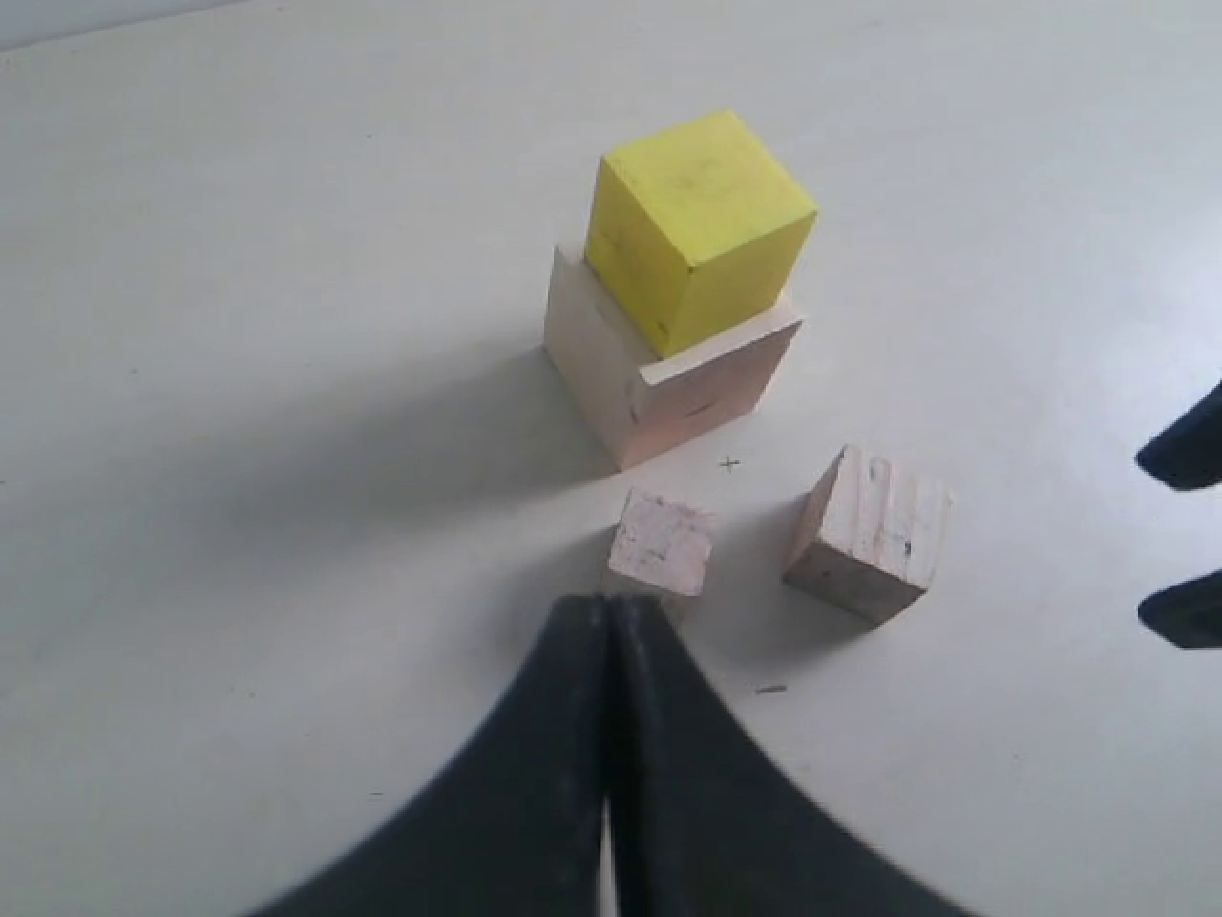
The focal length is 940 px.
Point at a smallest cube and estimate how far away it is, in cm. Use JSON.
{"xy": [663, 539], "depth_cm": 38.3}
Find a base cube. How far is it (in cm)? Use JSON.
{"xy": [642, 402], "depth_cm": 38.4}
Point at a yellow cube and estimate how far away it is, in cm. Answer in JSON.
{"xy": [701, 224], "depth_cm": 33.8}
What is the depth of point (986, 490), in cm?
46.3
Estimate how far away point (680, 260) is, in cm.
33.3
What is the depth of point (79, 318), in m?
0.445
